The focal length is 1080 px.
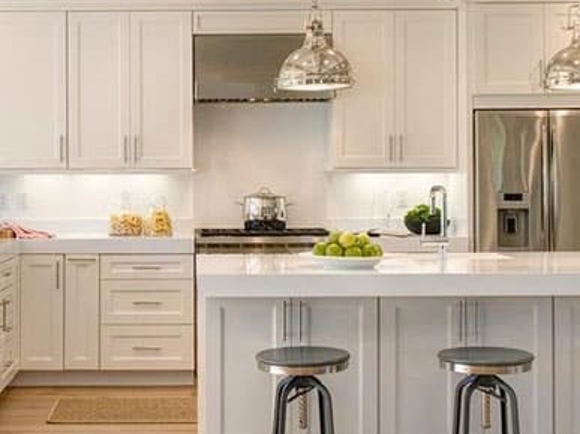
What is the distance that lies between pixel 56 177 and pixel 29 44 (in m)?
1.00

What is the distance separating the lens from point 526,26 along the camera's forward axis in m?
7.06

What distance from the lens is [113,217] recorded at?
7169 millimetres

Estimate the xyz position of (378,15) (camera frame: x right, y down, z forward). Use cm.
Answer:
(58, -134, 716)

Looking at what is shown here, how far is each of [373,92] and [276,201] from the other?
1003 millimetres

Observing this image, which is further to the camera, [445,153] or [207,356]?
[445,153]

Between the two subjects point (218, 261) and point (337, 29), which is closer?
point (218, 261)

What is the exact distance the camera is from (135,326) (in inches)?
271

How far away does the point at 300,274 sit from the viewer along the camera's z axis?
4389 millimetres

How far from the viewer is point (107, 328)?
22.6 feet

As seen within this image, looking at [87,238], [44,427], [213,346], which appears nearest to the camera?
[213,346]

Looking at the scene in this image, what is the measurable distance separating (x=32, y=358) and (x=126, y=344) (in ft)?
1.99

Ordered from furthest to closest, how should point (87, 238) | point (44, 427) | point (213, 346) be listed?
point (87, 238) → point (44, 427) → point (213, 346)

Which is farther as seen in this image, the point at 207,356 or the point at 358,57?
the point at 358,57

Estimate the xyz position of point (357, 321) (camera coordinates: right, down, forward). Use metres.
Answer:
(0.28, 0.44, 4.63)

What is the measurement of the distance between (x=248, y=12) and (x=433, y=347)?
10.5 ft

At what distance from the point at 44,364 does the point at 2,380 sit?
2.05ft

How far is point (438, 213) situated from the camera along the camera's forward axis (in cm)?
622

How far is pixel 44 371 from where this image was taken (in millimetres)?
6939

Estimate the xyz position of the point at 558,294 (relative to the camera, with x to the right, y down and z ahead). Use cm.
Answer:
(107, 30, 447)

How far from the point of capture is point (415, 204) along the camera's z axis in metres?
7.61

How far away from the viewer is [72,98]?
23.0ft

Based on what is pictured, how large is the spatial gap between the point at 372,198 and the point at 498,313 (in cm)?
299
